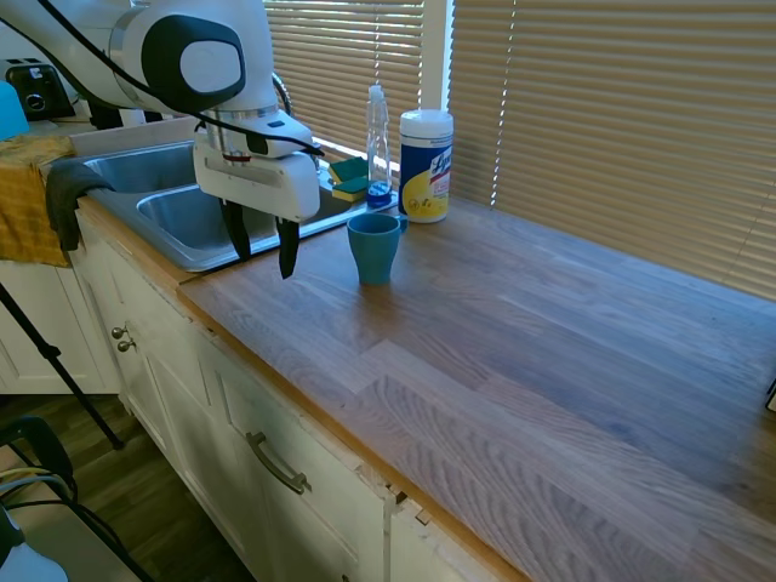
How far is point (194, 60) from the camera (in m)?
0.44
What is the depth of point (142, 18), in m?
0.43
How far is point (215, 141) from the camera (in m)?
0.56
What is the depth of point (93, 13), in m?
0.46
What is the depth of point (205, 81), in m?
0.45
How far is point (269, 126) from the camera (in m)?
0.54
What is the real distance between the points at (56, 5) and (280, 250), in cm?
32.6
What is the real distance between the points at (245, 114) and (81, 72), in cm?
15.7
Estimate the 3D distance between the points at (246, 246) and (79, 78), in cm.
28.0
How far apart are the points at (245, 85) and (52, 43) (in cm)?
17.6
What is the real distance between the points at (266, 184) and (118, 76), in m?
0.18
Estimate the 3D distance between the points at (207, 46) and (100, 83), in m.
0.12
